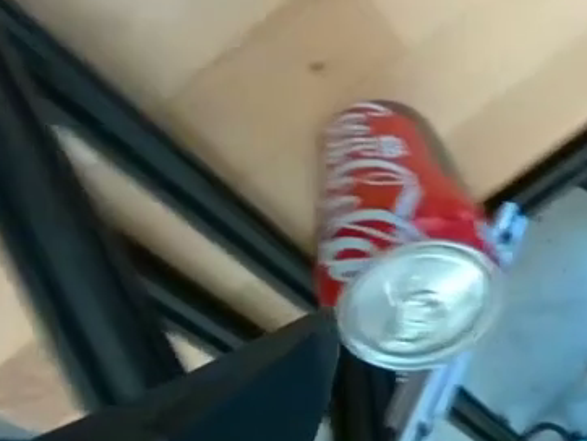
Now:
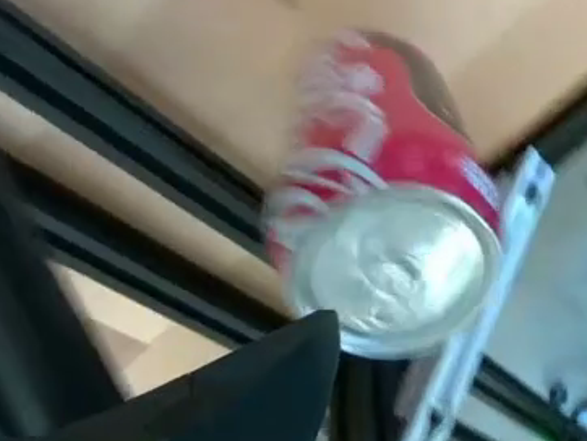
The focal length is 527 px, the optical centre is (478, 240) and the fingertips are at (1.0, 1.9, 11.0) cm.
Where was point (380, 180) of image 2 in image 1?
[413, 230]
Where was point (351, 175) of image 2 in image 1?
[389, 226]
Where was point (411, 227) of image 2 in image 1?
[436, 269]
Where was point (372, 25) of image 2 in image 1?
[386, 94]
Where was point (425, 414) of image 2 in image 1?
[414, 426]
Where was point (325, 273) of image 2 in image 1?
[367, 302]
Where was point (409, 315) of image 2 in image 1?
[429, 336]
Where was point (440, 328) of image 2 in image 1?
[451, 345]
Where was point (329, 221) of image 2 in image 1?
[378, 263]
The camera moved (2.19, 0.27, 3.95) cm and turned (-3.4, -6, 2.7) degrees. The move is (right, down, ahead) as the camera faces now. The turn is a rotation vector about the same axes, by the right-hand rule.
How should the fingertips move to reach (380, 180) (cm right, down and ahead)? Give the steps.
Same point in image 1: (413, 230)
Lens distortion: small
Corrected for the turn = (413, 230) rotated by (3.4, 6, -2.7) degrees = (467, 201)
Parallax in x = 467 - 380 = 87 px
Pixels from centre = 467 - 478 = -11 px
Depth = (focal length * move right - pixels from centre * move ahead) / parallax = (527 * 2.19 - (-11) * 3.95) / 87 = (1154.13 - (-43.45)) / 87 = 1197.58 / 87 = 13.8 cm
Right of the camera = (x - centre x) * depth / focal length = (380 - 478) * 13.8 / 527 = -2.6 cm
Down from the camera = (y - centre y) * depth / focal length = (180 - 240) * 13.8 / 527 = -1.6 cm
From the fingertips = (right, down, depth) - fingertips = (-2.6, -1.6, 13.8) - (1.0, 1.9, 11.0) = (-3.6, -3.5, 2.8) cm
Is that point where the fingertips would close? no
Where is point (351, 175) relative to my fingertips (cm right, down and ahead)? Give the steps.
Same point in image 1: (389, 226)
Lens distortion: small
Corrected for the turn = (389, 226) rotated by (3.4, 6, -2.7) degrees = (443, 198)
Parallax in x = 443 - 351 = 92 px
Pixels from centre = 443 - 478 = -35 px
Depth = (focal length * move right - pixels from centre * move ahead) / parallax = (527 * 2.19 - (-35) * 3.95) / 92 = (1154.13 - (-138.25)) / 92 = 1292.38 / 92 = 14.0 cm
Right of the camera = (x - centre x) * depth / focal length = (351 - 478) * 14.0 / 527 = -3.4 cm
Down from the camera = (y - centre y) * depth / focal length = (175 - 240) * 14.0 / 527 = -1.7 cm
From the fingertips = (right, down, depth) - fingertips = (-3.4, -1.7, 14.0) - (1.0, 1.9, 11.0) = (-4.4, -3.6, 3.0) cm
Is that point where the fingertips would close? no
